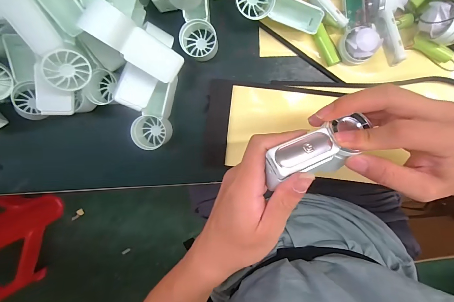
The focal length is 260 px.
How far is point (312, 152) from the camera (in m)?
0.204
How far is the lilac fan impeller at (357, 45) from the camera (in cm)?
29.0
